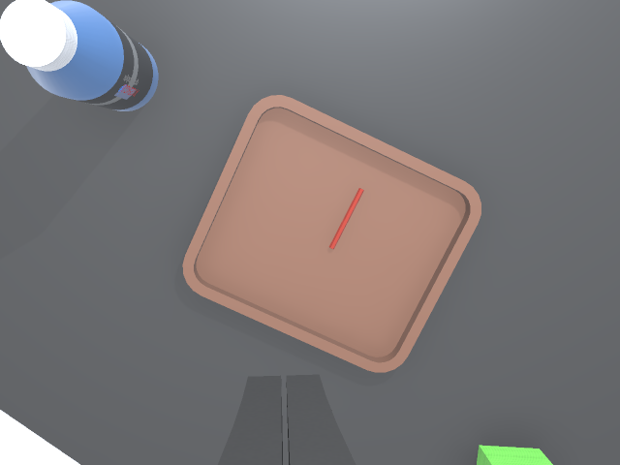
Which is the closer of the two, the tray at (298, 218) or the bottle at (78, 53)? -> bottle
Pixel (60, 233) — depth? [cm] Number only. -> 37.0
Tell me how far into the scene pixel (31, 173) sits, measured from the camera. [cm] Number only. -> 36.3
